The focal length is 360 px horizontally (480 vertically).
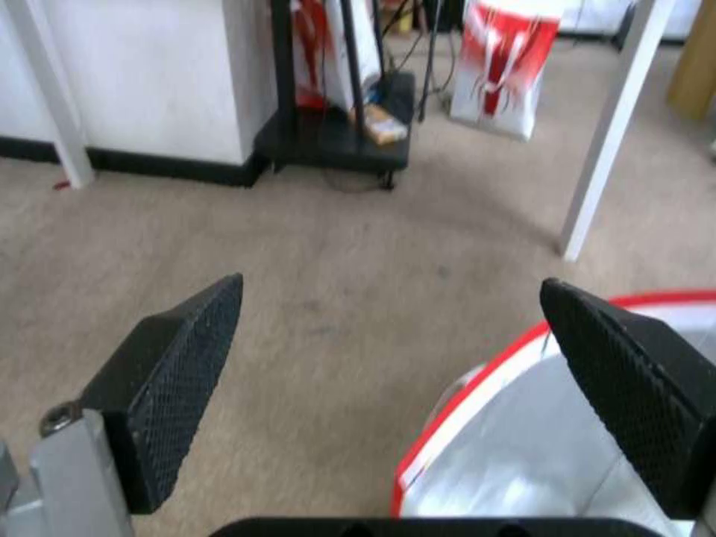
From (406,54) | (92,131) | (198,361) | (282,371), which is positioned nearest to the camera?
(198,361)

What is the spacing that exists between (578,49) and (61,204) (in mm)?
2683

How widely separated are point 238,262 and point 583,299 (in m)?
0.71

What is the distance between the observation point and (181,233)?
2.613 feet

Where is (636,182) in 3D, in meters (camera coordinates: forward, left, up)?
(1.057, -0.814, 0.198)

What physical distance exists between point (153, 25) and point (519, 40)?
1.01m

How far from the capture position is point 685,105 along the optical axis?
1496mm

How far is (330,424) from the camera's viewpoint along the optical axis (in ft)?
1.65

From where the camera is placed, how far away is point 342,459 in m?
0.47

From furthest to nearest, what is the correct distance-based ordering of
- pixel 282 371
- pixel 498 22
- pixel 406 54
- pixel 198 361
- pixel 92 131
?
pixel 406 54 → pixel 498 22 → pixel 92 131 → pixel 282 371 → pixel 198 361

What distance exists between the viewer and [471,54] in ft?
3.94

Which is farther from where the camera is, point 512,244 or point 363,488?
point 512,244

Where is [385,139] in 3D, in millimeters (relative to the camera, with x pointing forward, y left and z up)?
(955, -66, 262)

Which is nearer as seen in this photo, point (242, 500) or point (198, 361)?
point (198, 361)

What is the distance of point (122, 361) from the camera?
3.03 inches

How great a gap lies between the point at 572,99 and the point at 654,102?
38.0 cm

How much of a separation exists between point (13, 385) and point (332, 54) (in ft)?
2.66

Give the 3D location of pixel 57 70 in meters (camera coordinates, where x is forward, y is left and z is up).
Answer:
(0.840, 0.712, 0.355)

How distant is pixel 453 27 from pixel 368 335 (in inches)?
92.85

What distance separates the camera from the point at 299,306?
66.3 cm

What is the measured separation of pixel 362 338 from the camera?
2.030ft

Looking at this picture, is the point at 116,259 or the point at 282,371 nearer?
the point at 282,371

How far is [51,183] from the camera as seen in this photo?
0.92m
